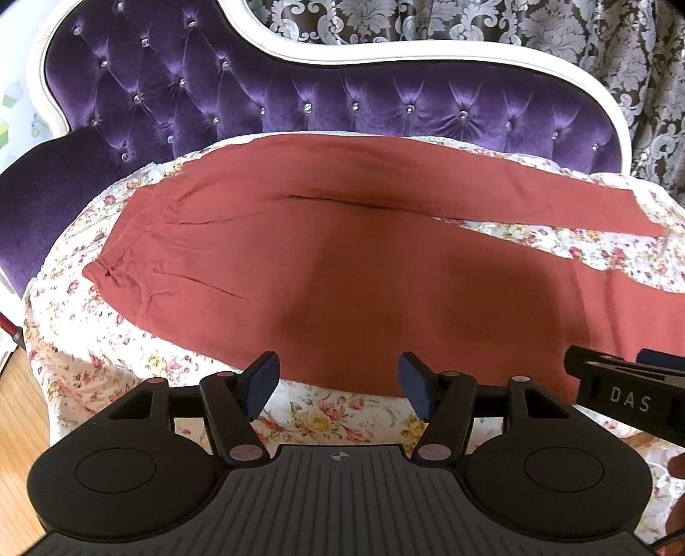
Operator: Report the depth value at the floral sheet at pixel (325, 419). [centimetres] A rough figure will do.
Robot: The camera is 24 cm from the floral sheet at pixel (325, 419).
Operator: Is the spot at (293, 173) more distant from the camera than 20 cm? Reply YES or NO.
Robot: YES
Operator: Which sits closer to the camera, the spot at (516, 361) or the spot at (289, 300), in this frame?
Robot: The spot at (516, 361) is nearer.
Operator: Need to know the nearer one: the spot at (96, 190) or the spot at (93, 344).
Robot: Going with the spot at (93, 344).
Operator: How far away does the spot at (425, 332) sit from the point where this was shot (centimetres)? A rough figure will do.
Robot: Its depth is about 28 cm.
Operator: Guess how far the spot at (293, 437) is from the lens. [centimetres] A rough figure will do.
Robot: It's 24 cm away.
